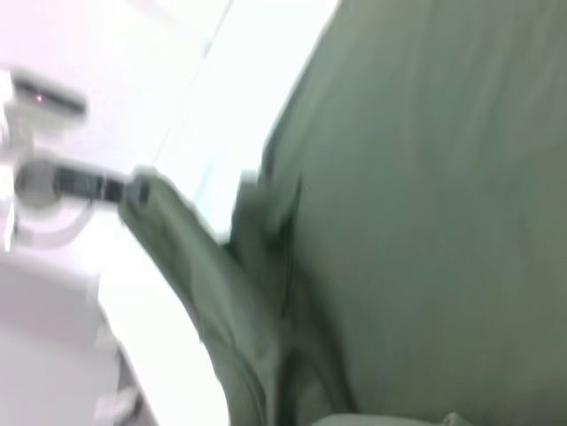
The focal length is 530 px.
> I'd like the distance from the camera to the surface at (217, 182).
Somewhere near 69 cm.
> I'd like the distance from the camera to the surface at (306, 275).
Somewhere near 45 cm.
> I'd like the distance from the camera to the surface at (536, 329).
Somewhere near 29 cm.
> I'd like the distance from the camera to the surface at (26, 57).
Somewhere near 76 cm.
> I'd like the distance from the camera to the surface at (276, 123).
Somewhere near 60 cm.
